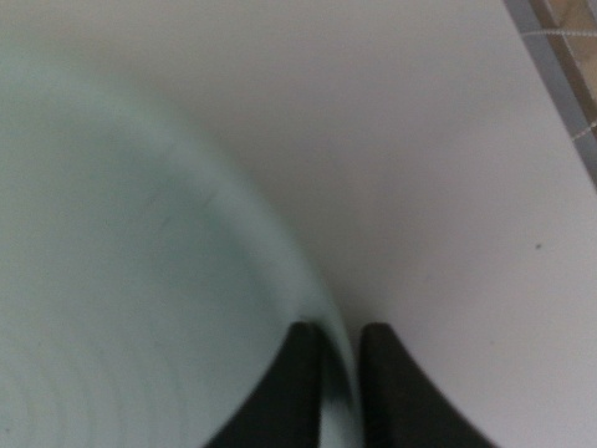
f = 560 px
Query: How far back from the lens is the spot at pixel (97, 60)? Answer in a sentence.
Result: The estimated depth of the spot at pixel (97, 60) from the camera is 12.8 centimetres.
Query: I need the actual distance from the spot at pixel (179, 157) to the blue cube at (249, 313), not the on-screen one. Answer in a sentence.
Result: I don't see any blue cube in this image.
Query: Compute the norm of the vector from the spot at pixel (569, 240) to the mint bowl at (74, 274). Answer in a sentence.
Result: The real-world distance between the spot at pixel (569, 240) and the mint bowl at (74, 274) is approximately 11.1 centimetres.
